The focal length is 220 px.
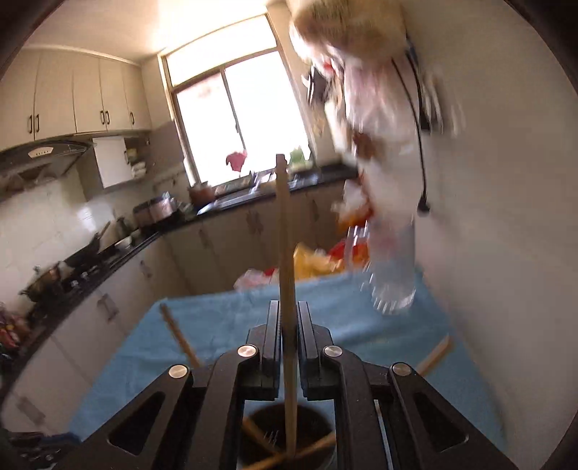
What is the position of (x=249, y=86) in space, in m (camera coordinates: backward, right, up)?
(-1.566, -0.313, 1.454)

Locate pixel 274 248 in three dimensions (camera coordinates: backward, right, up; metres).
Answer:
(-1.494, -0.071, 0.010)

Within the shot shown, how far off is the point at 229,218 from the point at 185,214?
1.905ft

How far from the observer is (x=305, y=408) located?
15.0 cm

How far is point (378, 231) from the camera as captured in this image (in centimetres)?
31.5

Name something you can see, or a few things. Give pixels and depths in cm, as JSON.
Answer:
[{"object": "holder", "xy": [312, 423], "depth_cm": 14.0}]

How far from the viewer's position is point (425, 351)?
24.7 centimetres

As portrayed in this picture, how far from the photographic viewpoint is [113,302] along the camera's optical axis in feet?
3.061

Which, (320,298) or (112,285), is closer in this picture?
(320,298)

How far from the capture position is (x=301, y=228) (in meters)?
1.413

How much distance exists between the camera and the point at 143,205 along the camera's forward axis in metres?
1.408

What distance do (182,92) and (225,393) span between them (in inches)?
95.94

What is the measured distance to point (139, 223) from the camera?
147.9cm

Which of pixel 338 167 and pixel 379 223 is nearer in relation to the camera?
pixel 379 223

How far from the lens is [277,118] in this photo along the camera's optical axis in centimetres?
166.6

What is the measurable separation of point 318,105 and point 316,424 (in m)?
1.811

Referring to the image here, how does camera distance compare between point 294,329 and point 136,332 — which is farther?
point 136,332

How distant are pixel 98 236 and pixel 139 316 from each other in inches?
21.54
